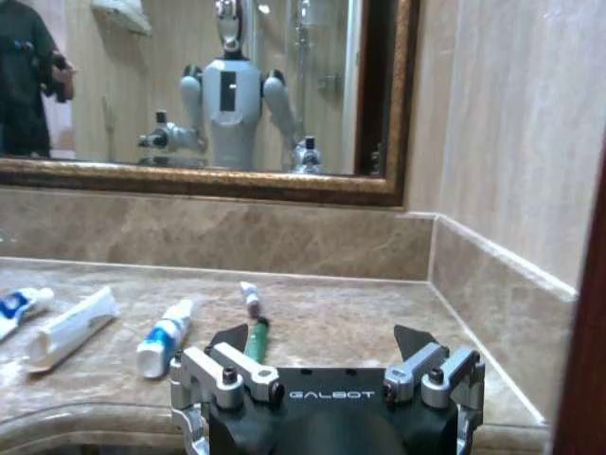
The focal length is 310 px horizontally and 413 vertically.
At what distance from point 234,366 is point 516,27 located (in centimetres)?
55.4

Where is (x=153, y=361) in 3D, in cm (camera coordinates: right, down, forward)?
(-19.7, 12.2, 39.8)

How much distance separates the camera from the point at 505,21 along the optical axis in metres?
0.488

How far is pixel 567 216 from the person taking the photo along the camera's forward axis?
14.50 inches

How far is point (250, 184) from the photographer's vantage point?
68.7 centimetres

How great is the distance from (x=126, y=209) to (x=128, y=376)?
0.389m

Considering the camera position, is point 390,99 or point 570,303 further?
point 390,99

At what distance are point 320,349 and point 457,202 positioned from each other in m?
0.368

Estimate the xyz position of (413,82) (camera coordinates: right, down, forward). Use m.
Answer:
(0.221, -0.236, 0.635)

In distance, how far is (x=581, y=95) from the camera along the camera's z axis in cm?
35.4

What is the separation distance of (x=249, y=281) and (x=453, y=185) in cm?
46.0

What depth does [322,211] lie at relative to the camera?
0.701 m

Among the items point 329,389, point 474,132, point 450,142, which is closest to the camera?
point 329,389

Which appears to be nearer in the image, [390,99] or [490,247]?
[490,247]

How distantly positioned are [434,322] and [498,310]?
0.385ft

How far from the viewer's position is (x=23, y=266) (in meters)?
0.686

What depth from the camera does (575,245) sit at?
1.174 feet

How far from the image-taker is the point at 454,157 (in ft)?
2.100

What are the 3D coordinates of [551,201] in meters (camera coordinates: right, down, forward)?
(0.314, -0.033, 0.392)

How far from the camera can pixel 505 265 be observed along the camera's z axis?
0.464m

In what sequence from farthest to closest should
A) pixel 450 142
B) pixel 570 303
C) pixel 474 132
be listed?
pixel 450 142, pixel 474 132, pixel 570 303

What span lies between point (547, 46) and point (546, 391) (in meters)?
0.332

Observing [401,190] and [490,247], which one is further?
[401,190]
